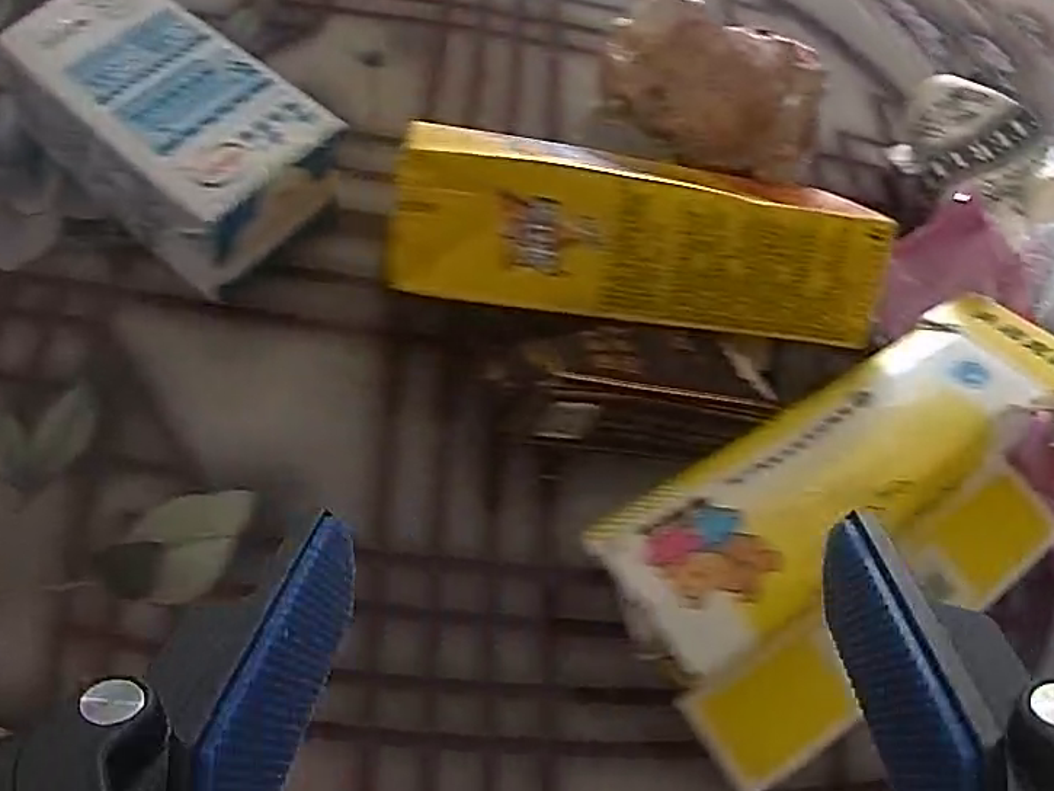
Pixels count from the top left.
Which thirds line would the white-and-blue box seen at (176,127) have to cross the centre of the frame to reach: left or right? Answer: right
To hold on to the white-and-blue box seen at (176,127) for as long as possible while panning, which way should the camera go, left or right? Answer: left
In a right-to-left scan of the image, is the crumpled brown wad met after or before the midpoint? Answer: before
